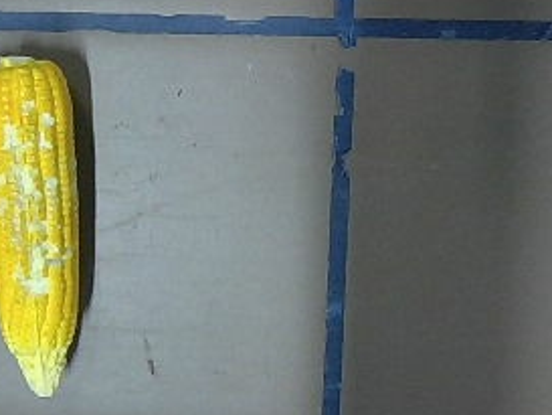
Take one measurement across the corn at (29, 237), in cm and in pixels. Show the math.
True size: about 18.2 cm
Edges: (17, 58), (40, 395)
Size in pixels = sqrt((40 - 17)^2 + (395 - 58)^2) = 338 px
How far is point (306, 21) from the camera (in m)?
0.483
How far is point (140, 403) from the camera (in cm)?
53.2
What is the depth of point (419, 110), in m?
0.491
